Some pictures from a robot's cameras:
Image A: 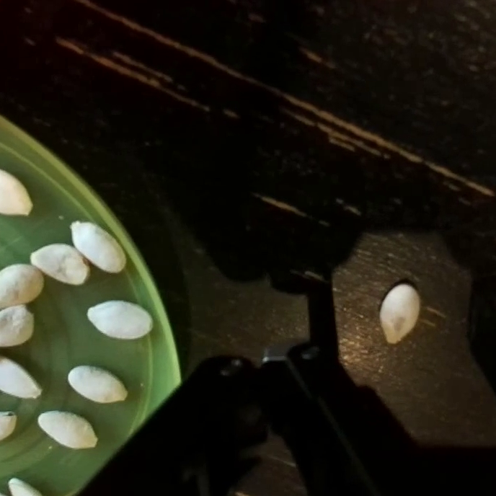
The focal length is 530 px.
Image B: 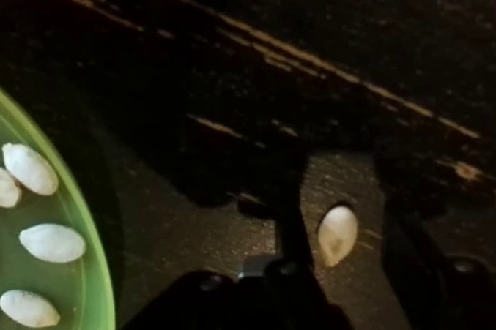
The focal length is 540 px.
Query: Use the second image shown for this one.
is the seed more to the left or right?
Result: Left
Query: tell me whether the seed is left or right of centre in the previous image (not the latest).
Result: Right
